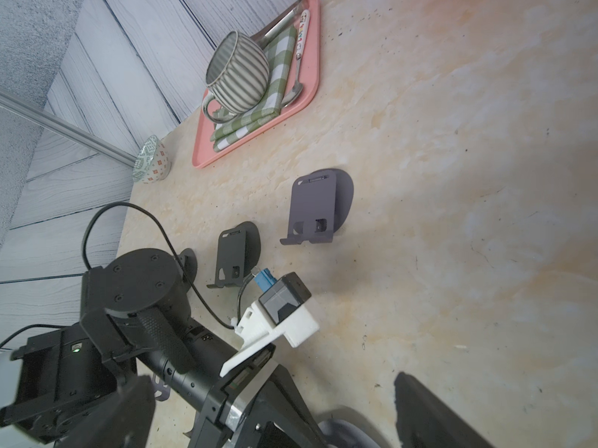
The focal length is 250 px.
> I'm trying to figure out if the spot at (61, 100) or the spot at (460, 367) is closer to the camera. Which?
The spot at (460, 367).
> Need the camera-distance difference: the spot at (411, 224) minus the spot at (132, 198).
-46 cm.
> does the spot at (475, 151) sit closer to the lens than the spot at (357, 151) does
Yep.
